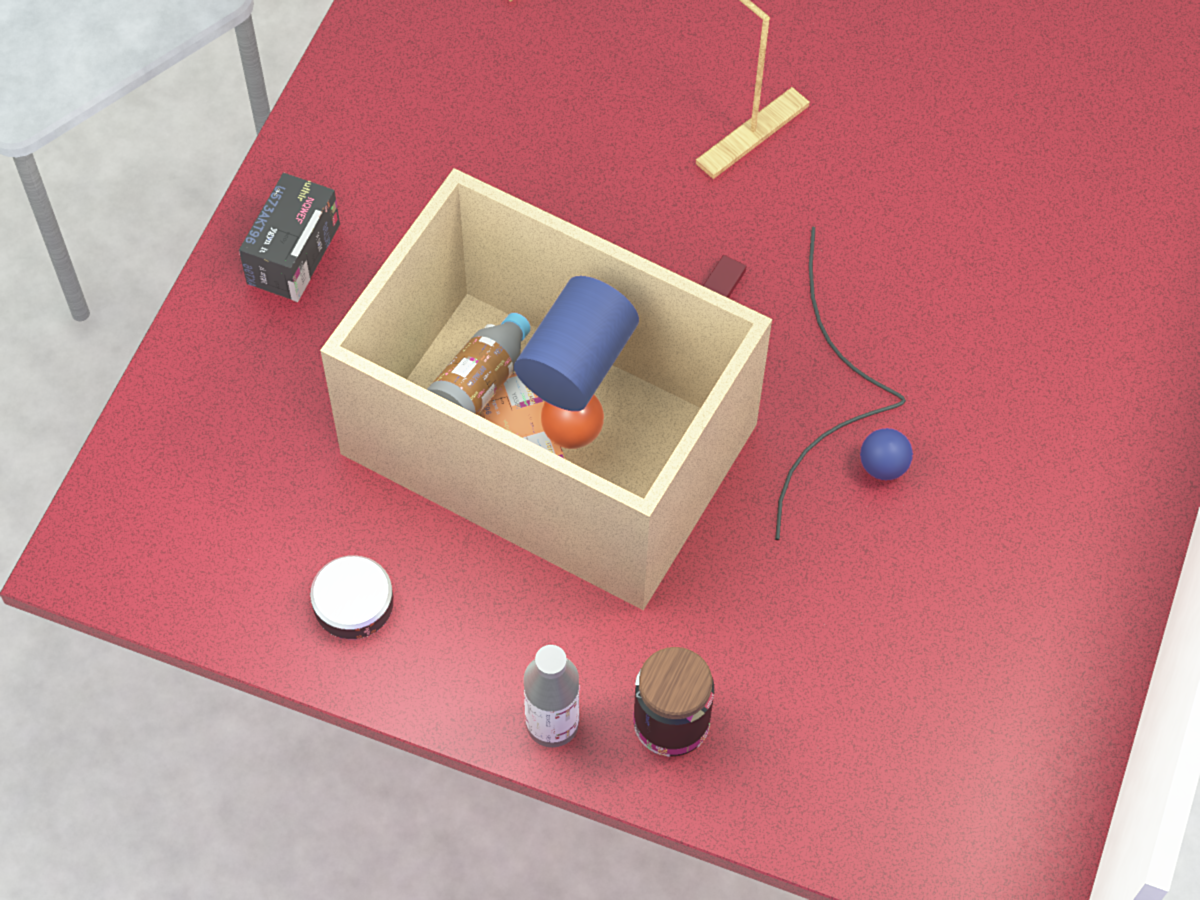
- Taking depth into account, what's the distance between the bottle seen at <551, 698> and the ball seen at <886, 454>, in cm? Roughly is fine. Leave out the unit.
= 48
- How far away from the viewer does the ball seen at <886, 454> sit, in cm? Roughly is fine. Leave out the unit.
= 237
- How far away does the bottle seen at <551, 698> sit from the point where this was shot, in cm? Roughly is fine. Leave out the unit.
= 216
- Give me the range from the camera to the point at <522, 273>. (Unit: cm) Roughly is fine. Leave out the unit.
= 242
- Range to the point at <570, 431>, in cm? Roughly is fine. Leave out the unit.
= 230
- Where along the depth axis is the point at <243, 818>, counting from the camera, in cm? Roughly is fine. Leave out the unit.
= 307
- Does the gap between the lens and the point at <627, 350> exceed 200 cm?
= Yes.
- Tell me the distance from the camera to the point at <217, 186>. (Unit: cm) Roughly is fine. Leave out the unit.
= 358
